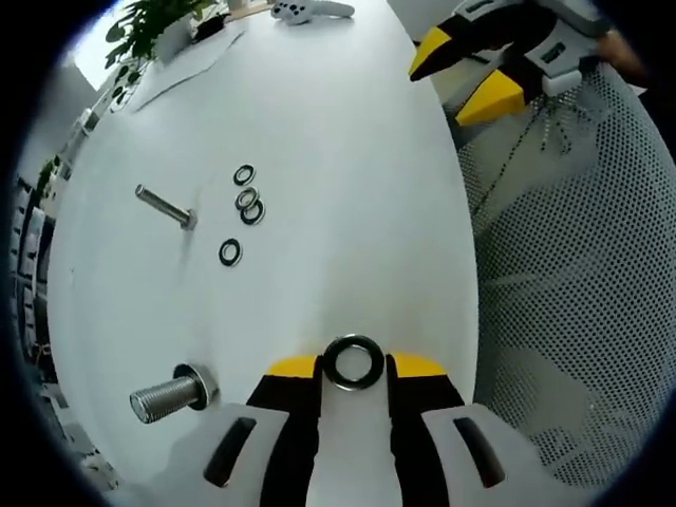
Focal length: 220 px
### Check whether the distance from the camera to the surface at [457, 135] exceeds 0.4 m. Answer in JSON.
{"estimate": false}

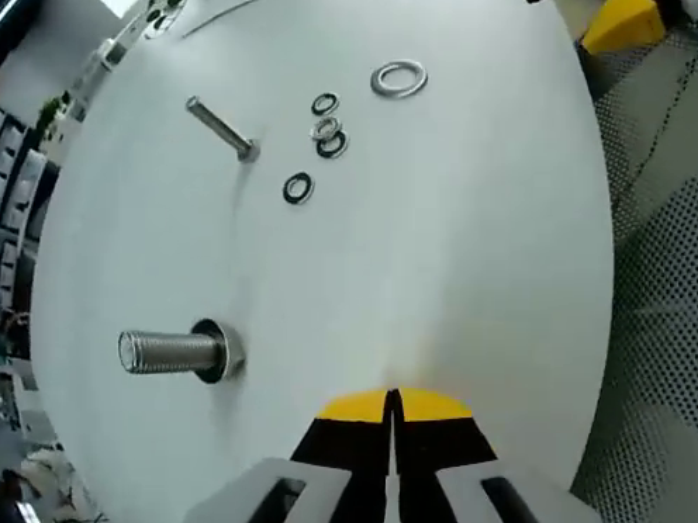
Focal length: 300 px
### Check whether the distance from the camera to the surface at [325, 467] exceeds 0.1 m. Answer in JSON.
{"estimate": false}

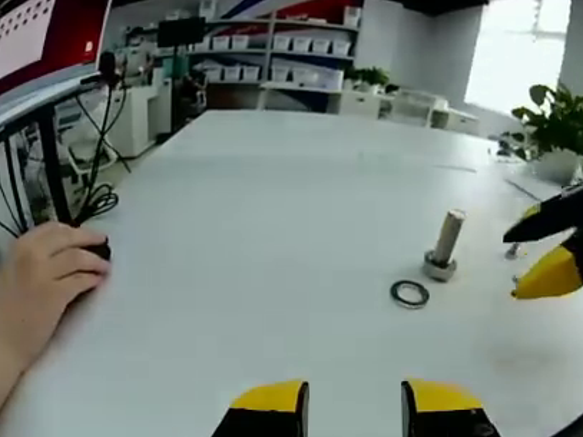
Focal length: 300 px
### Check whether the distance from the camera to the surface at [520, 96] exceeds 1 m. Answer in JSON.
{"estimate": true}

